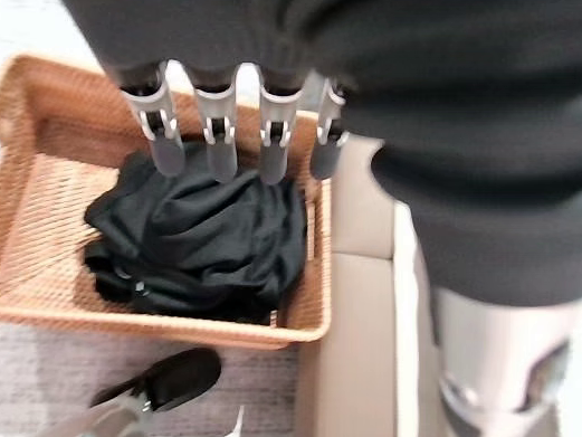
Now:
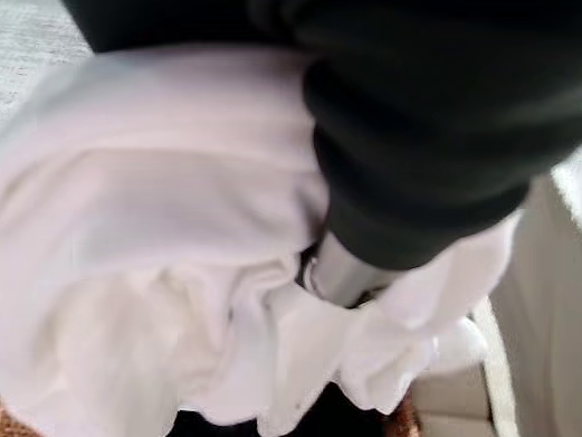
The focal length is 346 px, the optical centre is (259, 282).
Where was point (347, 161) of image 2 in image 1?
on the gripper
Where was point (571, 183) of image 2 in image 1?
hidden
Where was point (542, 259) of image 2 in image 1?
hidden
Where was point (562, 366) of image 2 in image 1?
hidden
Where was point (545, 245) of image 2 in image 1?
hidden
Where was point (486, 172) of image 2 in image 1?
on the gripper
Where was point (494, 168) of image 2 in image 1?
on the gripper
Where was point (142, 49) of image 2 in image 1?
out of view
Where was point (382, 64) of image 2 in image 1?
on the gripper
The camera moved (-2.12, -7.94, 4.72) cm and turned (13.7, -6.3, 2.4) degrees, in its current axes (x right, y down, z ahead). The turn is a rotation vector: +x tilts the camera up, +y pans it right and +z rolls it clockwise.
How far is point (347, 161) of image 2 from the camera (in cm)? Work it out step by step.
In image 1: it moves with the camera, so can't triangulate
Depth by eye ≈ 7.4 cm
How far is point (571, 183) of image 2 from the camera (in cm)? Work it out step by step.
In image 1: hidden, so can't triangulate
Depth by eye ≈ 39.2 cm
